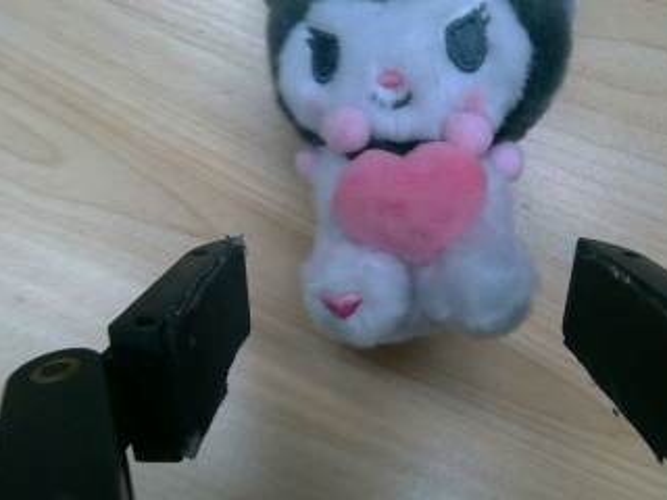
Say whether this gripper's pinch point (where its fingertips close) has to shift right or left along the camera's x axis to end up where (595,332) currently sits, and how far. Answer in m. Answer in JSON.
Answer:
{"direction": "right", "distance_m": 0.033}

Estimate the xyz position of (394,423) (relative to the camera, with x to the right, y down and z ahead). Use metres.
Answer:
(0.019, 0.053, 0.136)

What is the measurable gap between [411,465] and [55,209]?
128 mm

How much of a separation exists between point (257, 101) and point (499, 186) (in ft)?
0.26

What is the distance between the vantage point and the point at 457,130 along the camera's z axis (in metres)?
0.09

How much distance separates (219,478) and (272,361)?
36mm

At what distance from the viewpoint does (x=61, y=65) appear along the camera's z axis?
0.14m

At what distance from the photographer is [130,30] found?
13.8 cm

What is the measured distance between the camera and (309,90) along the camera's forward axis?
0.338ft

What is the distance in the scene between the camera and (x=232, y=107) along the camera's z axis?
0.454 ft

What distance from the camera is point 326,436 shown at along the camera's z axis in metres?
0.14

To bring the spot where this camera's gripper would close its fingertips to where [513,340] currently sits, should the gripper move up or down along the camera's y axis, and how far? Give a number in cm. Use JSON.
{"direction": "down", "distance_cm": 2.2}

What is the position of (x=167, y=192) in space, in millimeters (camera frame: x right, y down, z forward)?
(-48, -17, 137)

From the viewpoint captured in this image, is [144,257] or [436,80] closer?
[436,80]

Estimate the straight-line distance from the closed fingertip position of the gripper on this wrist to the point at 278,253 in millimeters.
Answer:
43

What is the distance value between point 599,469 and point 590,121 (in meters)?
0.11

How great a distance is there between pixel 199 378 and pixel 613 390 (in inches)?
2.89

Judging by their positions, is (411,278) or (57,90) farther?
(57,90)

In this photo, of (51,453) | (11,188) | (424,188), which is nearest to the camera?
(51,453)

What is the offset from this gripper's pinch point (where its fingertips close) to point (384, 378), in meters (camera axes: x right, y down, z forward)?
(-0.002, 0.032, 0.025)

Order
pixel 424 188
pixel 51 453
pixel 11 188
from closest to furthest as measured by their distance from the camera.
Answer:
1. pixel 51 453
2. pixel 424 188
3. pixel 11 188

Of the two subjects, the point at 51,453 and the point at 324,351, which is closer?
the point at 51,453

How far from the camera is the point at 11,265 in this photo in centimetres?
13.4

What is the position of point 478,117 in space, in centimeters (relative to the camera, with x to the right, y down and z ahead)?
(3.0, -2.8, 9.2)

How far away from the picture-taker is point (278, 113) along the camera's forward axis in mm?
139

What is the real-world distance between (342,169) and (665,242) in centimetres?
11.7

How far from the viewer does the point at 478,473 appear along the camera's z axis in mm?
136
